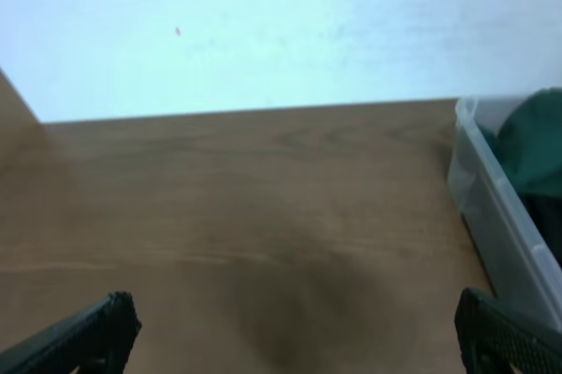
### Give me the side offset to the container located at column 529, row 281, measured from the fingertips. Use inches. Answer in JSON. Positive means right.
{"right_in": 8.8}

### Relative to the gripper, how far over to the left or right is the teal cloth located at column 557, row 141? Use inches. Answer in JSON. Positive means right.
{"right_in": 11.2}

